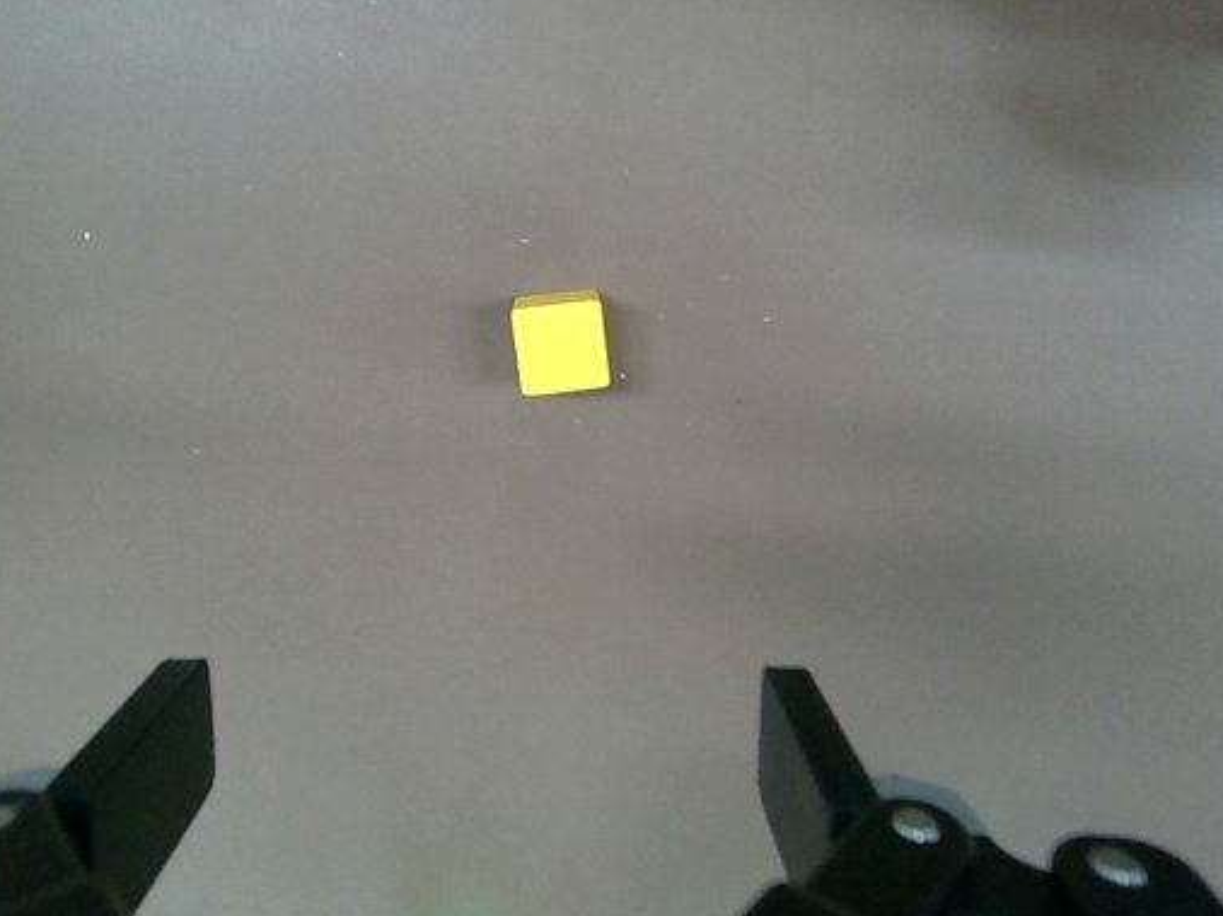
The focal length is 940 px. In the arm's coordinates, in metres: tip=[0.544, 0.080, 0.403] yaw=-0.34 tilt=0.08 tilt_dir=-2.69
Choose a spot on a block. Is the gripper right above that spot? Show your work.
Block: pixel (564, 346)
Going straight down, the gripper lands at: (565, 347)
Offset right in the image: about 0.000 m
Offset up in the image: about 0.001 m
Image right, in the arm's axes = (cos(yaw), sin(yaw)) = (cos(-0.34), sin(-0.34)) = (0.943, -0.333)
Image up, in the arm's axes = (-sin(yaw), cos(yaw)) = (0.333, 0.943)
Move = offset right * image right + offset up * image up = 0.000 * (0.943, -0.333) + 0.001 * (0.333, 0.943) = (0.000, 0.001) m
Goal = tip + move = (0.544, 0.080) + (0.000, 0.001) = (0.544, 0.081) m
Length of the move = sqrt(0.000^2 + 0.001^2) = 0.001 m
Lined up (within 0.02 m)? 0.001 < 0.02, so yes
